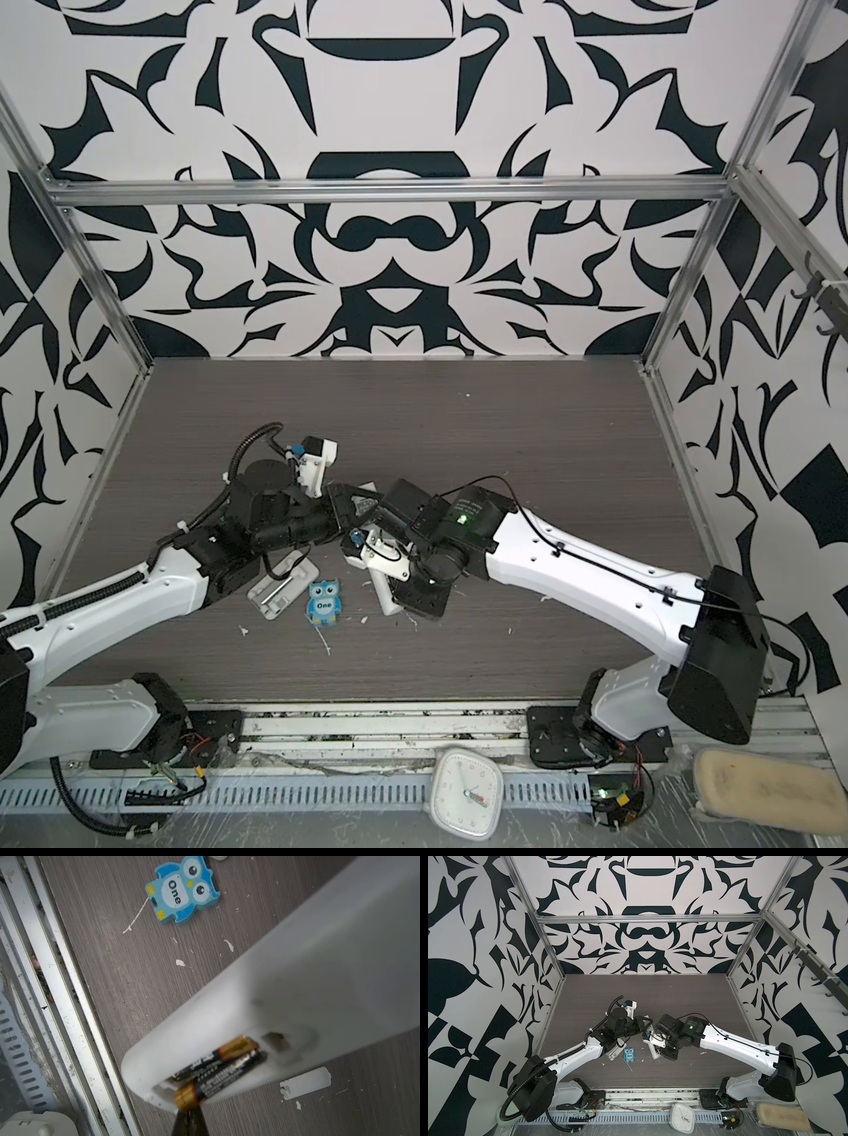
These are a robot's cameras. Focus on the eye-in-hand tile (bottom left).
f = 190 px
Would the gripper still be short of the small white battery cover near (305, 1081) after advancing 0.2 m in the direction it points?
Nope.
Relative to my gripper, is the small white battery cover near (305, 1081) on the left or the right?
Right.
